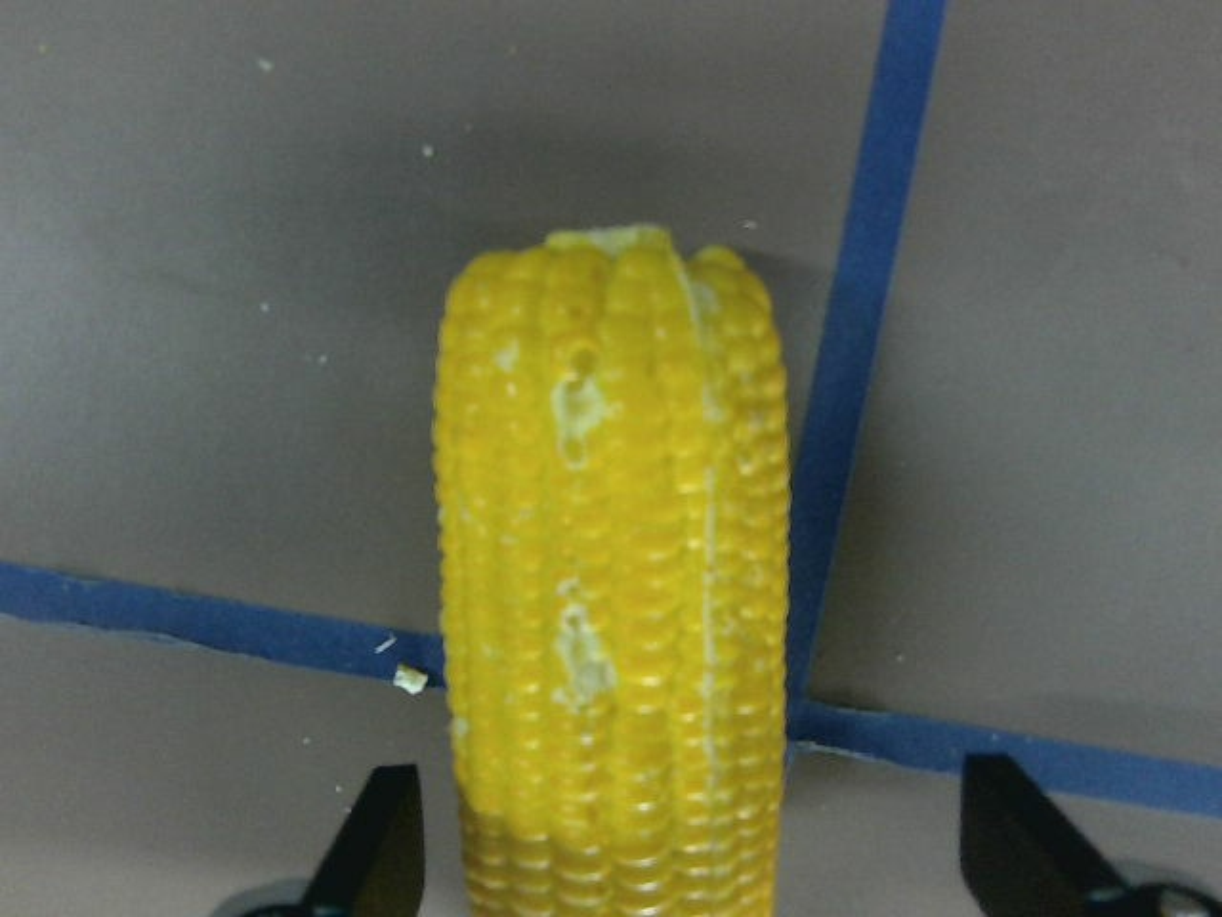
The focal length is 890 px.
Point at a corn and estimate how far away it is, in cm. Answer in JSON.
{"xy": [611, 595], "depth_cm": 11.3}
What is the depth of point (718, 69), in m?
0.151
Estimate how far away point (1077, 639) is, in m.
0.165
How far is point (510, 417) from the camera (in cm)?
11.3
